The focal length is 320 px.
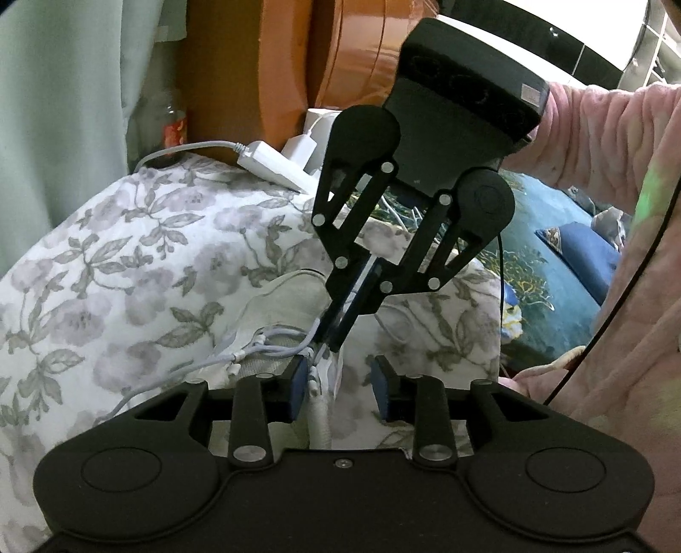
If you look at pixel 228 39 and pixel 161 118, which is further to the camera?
pixel 161 118

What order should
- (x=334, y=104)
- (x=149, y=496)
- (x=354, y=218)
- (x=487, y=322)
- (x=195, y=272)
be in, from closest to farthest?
(x=149, y=496), (x=354, y=218), (x=195, y=272), (x=487, y=322), (x=334, y=104)

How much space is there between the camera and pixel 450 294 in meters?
0.35

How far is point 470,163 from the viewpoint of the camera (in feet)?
0.58

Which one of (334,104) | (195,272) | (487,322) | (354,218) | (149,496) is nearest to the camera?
(149,496)

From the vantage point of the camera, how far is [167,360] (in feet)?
0.74

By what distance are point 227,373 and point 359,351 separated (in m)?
0.15

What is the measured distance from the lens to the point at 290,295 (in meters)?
0.23

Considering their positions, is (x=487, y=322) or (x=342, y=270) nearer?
(x=342, y=270)

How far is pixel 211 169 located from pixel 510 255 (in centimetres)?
58.2

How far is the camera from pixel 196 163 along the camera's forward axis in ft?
1.39

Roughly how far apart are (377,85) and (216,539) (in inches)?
36.45

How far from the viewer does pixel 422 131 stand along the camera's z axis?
0.574 ft

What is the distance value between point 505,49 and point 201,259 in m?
2.24

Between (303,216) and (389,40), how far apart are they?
0.63 metres

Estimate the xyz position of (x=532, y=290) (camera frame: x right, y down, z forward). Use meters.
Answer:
(0.360, 0.013, 0.539)

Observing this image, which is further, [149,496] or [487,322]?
[487,322]

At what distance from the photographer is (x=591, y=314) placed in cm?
54.2

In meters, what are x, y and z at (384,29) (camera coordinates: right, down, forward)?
(0.092, -0.605, 0.573)

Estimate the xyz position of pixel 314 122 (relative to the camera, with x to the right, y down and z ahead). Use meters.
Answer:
(-0.048, -0.249, 0.446)

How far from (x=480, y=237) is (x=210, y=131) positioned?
422mm

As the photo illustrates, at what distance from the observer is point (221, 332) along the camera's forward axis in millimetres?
257

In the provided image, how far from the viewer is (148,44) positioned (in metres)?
0.27
